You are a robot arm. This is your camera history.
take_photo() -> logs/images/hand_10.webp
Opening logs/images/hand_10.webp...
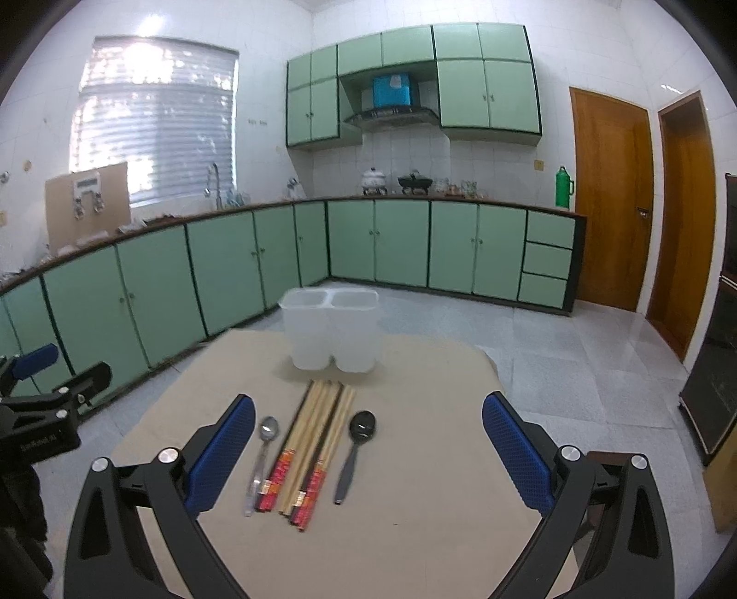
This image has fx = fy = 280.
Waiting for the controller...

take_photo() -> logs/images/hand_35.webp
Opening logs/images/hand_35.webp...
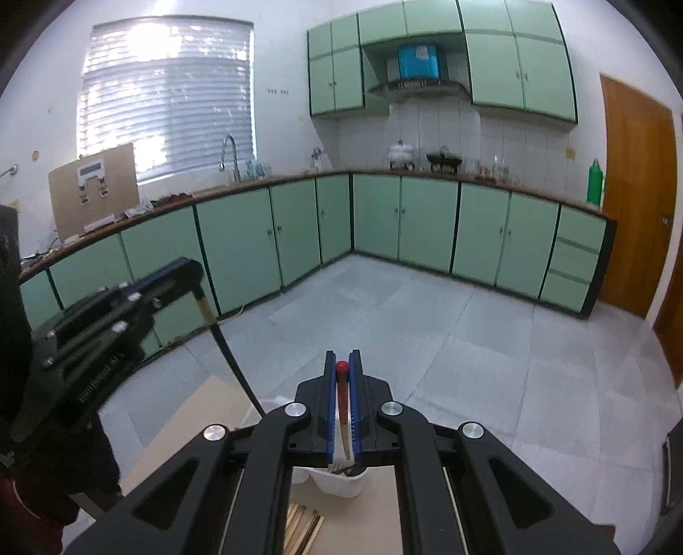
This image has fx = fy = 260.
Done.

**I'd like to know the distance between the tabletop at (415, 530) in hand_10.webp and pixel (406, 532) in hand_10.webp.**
I'd say 0.3 in.

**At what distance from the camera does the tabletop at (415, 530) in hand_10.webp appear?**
The tabletop at (415, 530) in hand_10.webp sits about 8.3 in away.

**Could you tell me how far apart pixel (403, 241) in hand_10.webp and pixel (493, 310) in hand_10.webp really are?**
That's roughly 35.0 in.

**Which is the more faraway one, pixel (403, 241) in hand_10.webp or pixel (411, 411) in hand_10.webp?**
That would be pixel (403, 241) in hand_10.webp.

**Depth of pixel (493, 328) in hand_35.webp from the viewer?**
54.0 in or so.

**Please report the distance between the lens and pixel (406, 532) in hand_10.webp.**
8.3 in.

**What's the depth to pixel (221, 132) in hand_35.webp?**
Around 63.3 in.

